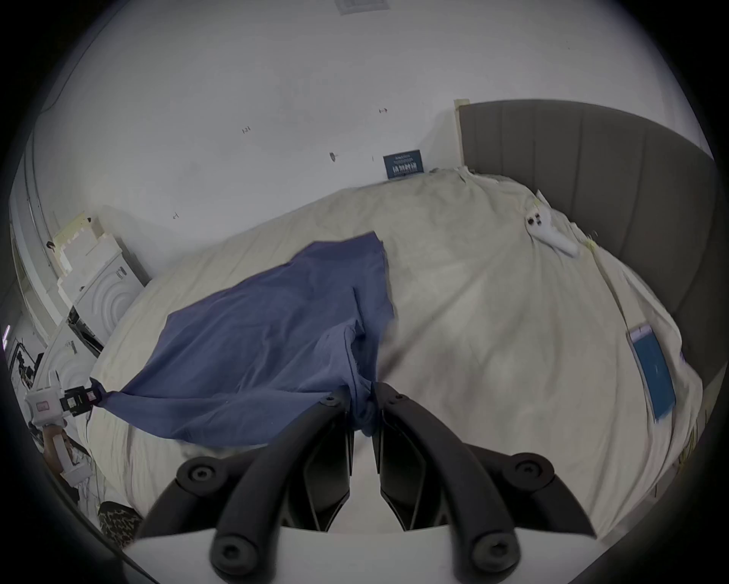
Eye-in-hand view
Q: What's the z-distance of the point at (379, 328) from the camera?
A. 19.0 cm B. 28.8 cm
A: B. 28.8 cm
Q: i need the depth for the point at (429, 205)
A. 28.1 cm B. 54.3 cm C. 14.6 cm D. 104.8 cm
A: B. 54.3 cm
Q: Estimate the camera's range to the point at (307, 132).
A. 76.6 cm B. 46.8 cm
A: A. 76.6 cm
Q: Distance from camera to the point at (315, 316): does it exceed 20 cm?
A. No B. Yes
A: B. Yes
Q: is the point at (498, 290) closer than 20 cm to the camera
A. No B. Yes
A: A. No
